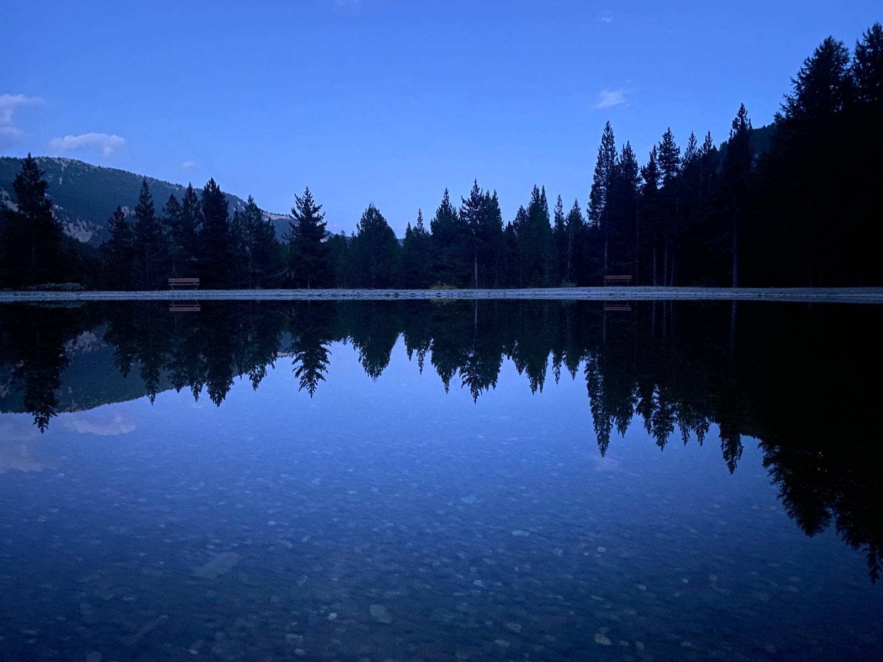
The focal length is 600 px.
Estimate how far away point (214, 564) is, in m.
4.312
